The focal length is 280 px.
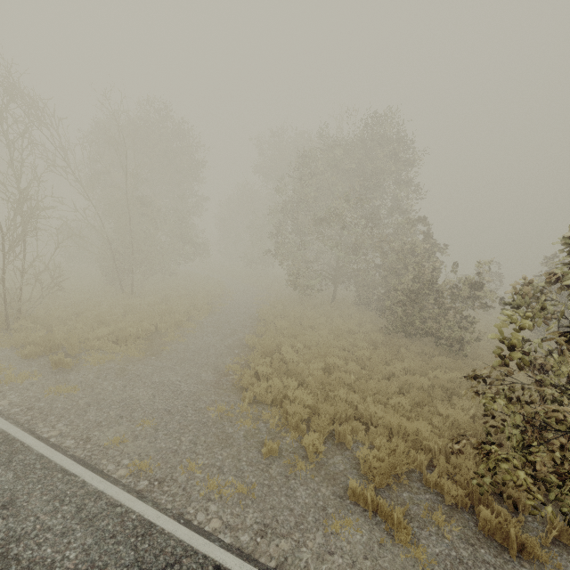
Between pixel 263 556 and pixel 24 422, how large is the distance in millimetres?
5633

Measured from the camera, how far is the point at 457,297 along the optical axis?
1205cm

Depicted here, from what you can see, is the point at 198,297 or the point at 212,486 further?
the point at 198,297

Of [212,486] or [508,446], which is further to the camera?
[508,446]

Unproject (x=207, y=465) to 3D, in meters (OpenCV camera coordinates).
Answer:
(-1.46, 3.41, 5.38)

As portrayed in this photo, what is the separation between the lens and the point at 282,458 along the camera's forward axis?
5746 mm

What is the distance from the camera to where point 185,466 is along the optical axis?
209 inches

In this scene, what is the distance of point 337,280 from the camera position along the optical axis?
20.5 metres

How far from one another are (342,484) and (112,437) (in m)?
4.66

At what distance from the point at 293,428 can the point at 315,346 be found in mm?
6429

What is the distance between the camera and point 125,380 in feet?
26.5

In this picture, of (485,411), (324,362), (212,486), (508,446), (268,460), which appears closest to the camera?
(485,411)

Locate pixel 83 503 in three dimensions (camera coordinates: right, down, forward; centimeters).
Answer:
(-299, 324, 422)

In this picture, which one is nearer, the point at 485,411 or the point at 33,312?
the point at 485,411

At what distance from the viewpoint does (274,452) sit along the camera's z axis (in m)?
5.77

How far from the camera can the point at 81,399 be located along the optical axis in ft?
23.0

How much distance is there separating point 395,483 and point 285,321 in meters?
10.3

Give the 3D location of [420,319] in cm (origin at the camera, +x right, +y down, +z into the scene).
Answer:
(606, 153, 1271)

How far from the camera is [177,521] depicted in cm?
414

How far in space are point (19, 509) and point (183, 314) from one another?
11652 millimetres

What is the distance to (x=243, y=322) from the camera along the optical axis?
15.4 meters

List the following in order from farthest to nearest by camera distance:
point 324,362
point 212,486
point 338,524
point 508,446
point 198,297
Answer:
point 198,297
point 324,362
point 508,446
point 212,486
point 338,524

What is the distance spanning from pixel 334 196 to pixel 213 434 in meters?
14.5
